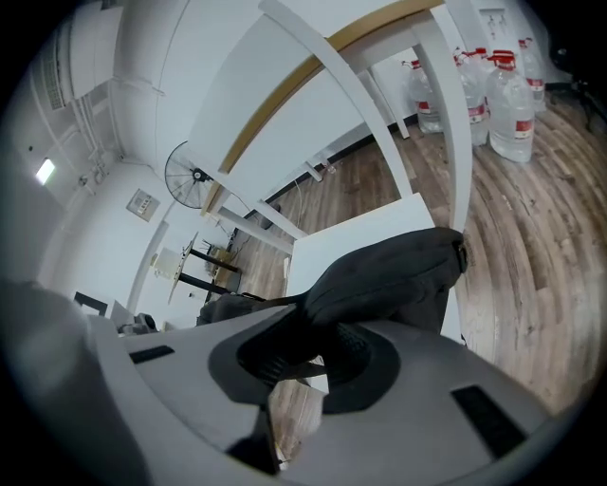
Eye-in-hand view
Input: I want the one farther from the camera, the spot at (x=339, y=197) or the spot at (x=315, y=210).
Output: The spot at (x=315, y=210)
Input: Report the depth value at the spot at (x=412, y=208).
Output: About 25.6 cm
Input: Estimate the camera's range to the spot at (x=297, y=115).
Output: About 19.4 cm
Input: Next, the distance between the spot at (x=412, y=208) and the spot at (x=297, y=115).
Output: About 28.2 cm
Input: How far does the camera sit from the spot at (x=268, y=157)?
Output: About 26.4 cm
